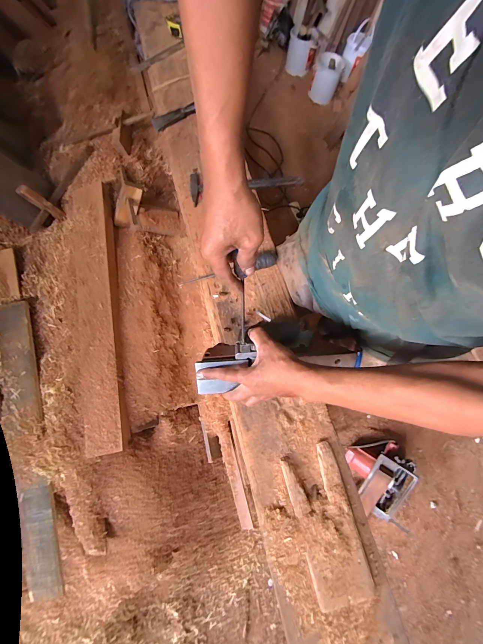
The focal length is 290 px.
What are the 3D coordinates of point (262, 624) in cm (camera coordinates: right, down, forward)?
(7.5, 106.6, 101.3)

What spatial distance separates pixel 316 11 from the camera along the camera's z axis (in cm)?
181.1

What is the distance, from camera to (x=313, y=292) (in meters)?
0.56

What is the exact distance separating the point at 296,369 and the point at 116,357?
51.1 centimetres

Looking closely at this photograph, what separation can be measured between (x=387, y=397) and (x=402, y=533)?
3.893ft

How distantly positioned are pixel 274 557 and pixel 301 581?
6.0 cm

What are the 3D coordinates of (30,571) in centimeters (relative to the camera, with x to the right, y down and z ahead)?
(-53.9, 63.8, 73.5)

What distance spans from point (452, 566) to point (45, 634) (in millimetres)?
1440

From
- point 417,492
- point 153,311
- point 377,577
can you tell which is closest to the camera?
point 377,577

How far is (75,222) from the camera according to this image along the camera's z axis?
2.787ft

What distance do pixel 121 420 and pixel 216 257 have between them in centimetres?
54.1

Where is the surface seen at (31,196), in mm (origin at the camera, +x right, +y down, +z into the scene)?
(-609, -364, 833)

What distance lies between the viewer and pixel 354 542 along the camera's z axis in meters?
0.53

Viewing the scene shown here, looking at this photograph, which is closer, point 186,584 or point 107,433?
point 107,433

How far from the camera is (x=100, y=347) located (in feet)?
2.48

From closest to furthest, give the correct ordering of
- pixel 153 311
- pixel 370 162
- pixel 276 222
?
pixel 370 162, pixel 153 311, pixel 276 222

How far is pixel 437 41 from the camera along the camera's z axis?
0.530 feet

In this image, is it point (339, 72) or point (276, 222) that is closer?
point (276, 222)

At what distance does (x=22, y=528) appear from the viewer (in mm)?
741

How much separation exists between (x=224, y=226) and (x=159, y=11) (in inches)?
44.83

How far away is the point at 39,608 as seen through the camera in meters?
0.90

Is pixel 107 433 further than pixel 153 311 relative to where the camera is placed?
No

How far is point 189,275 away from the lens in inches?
35.63
